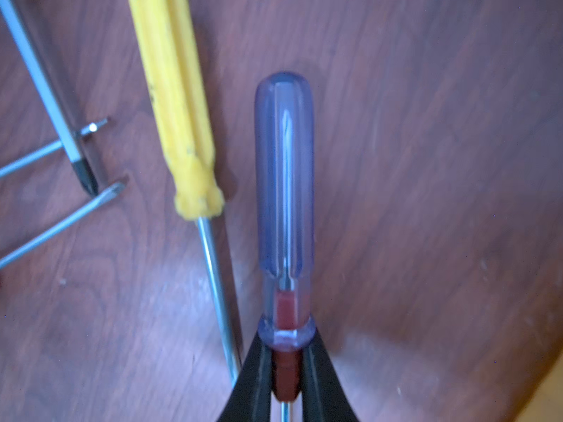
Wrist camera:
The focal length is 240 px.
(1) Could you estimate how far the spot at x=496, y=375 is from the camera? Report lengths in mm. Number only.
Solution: 94
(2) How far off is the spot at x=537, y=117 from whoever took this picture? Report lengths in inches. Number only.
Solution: 3.1
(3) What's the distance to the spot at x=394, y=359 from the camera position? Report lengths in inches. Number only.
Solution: 3.8
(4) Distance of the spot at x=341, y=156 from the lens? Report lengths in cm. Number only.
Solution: 8.4
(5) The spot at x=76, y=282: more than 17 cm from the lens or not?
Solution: no
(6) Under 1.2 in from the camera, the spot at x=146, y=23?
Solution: no
